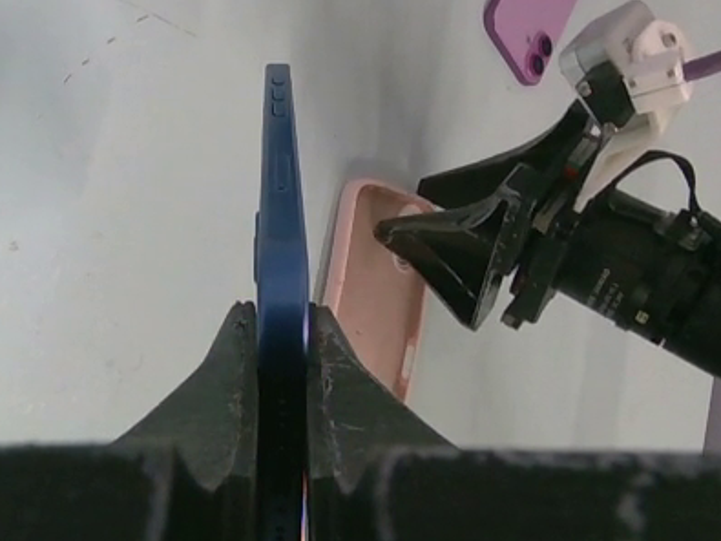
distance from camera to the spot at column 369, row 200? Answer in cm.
41 cm
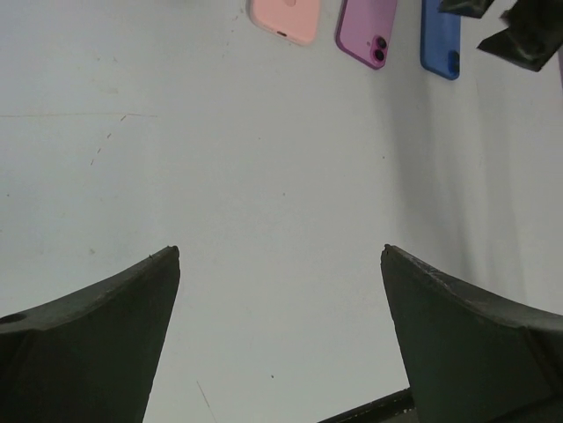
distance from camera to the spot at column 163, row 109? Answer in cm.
31 cm
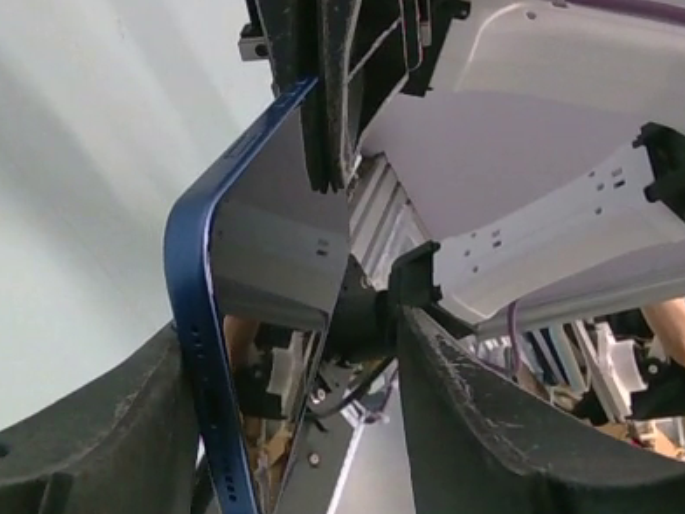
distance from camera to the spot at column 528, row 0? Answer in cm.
36 cm
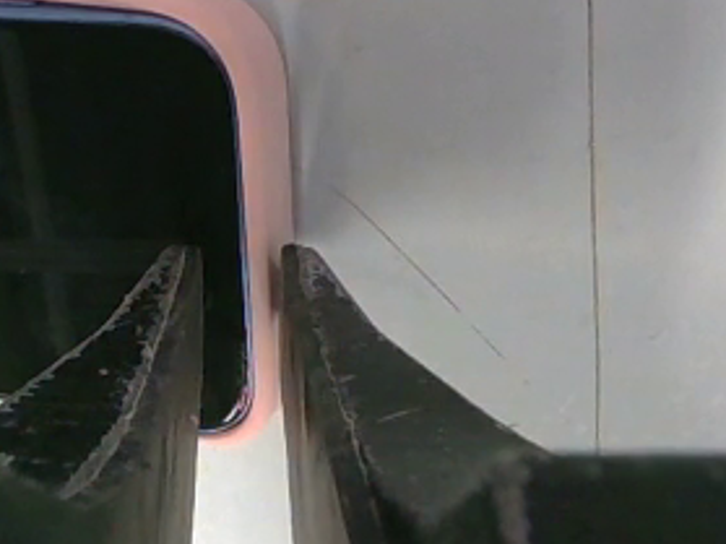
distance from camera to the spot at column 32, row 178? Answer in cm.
15 cm
